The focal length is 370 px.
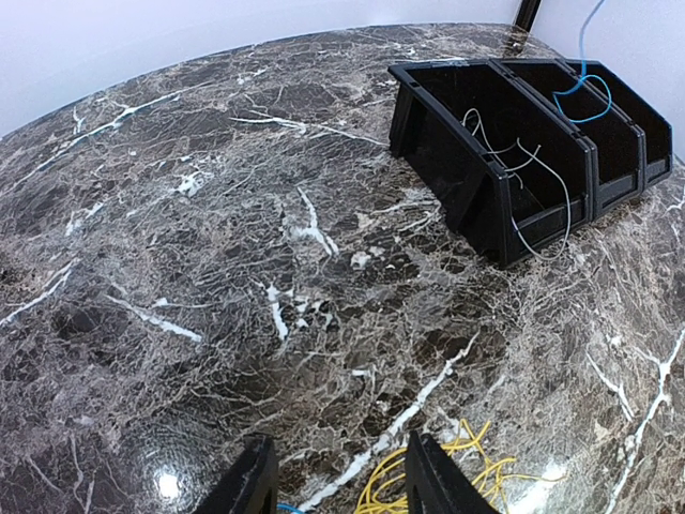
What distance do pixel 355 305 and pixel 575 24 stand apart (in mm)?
779

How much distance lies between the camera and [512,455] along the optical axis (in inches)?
7.52

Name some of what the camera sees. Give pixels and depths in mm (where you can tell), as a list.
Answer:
- yellow coil (491, 467): 187 mm
- blue cable (584, 99)
- three-compartment tray (450, 161): 257 mm
- grey cable (566, 201)

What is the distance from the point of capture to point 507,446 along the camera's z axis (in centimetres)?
19.5

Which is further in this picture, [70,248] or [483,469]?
[70,248]

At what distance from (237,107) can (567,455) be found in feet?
1.395

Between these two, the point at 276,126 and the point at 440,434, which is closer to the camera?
the point at 440,434

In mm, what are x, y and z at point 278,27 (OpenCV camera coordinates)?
(-82, -347, 473)

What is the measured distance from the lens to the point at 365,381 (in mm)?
216

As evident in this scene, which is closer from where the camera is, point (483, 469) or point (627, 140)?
point (483, 469)

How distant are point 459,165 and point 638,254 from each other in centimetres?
23.5

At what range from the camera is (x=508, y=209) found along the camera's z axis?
21.9 centimetres

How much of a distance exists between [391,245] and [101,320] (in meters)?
0.221

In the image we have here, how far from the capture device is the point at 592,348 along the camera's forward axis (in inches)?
9.14

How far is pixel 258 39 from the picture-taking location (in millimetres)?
475

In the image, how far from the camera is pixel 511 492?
0.178 metres

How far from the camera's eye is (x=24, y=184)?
0.951ft

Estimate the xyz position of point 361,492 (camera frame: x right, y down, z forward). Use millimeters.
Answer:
(16, 132, 179)
